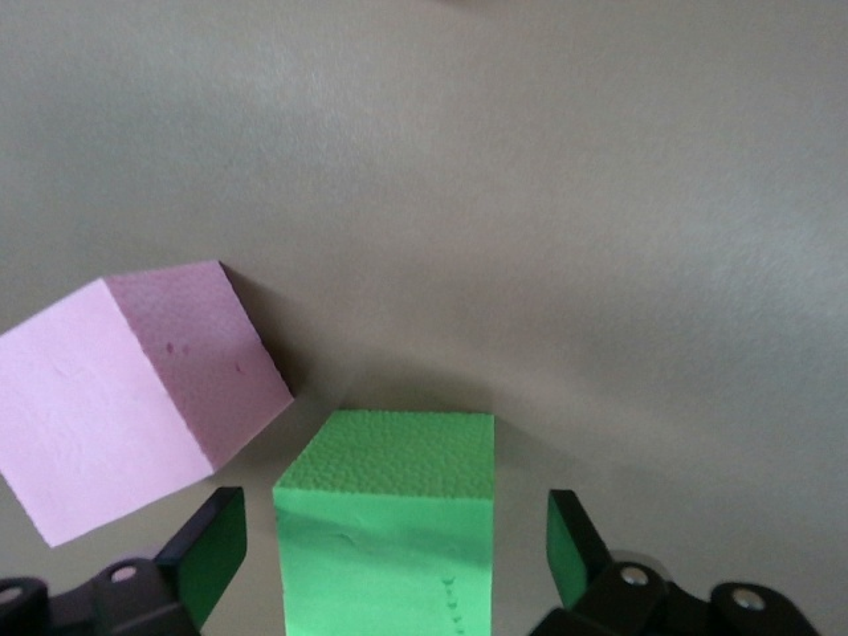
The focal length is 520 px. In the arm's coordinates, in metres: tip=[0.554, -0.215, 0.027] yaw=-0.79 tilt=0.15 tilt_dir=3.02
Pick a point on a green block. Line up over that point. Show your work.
Green block: pixel (384, 524)
Spot straight below the gripper: (395, 517)
Gap right in the picture ~ 0.003 m
Gap up in the picture ~ 0.014 m
Picture right, in the arm's axes = (cos(yaw), sin(yaw)) = (cos(-0.79), sin(-0.79)) = (0.704, -0.710)
Picture up, in the arm's axes = (-sin(yaw), cos(yaw)) = (0.710, 0.704)
Move = gap right * picture right + gap up * picture up = 0.003 * (0.704, -0.710) + 0.014 * (0.710, 0.704) = (0.012, 0.008) m
New position = tip + move = (0.554, -0.215) + (0.012, 0.008) = (0.566, -0.207) m
Distance to move = sqrt(0.012**2 + 0.008**2) = 0.014 m
Lined up already (within 0.02 m)? 0.014 < 0.02, so yes
